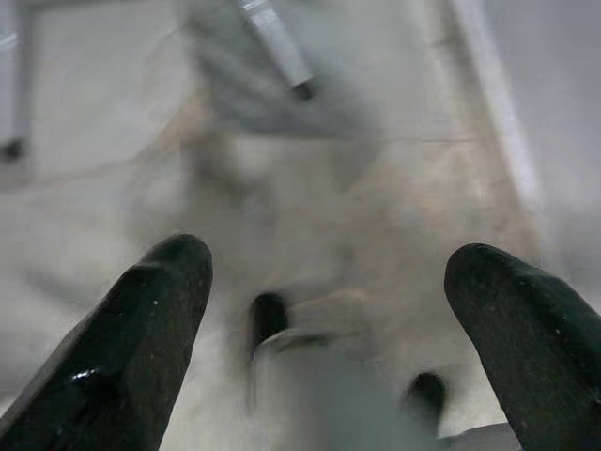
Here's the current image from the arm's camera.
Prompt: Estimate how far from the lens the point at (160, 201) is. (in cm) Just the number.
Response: 64.1

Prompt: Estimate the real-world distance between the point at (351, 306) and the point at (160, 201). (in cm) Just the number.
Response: 36.8

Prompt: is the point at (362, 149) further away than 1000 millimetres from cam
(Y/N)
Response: N

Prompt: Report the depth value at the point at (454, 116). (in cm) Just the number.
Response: 75.2

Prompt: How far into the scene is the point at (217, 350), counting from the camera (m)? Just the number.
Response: 0.610

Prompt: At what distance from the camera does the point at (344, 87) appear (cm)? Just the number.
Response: 76.4

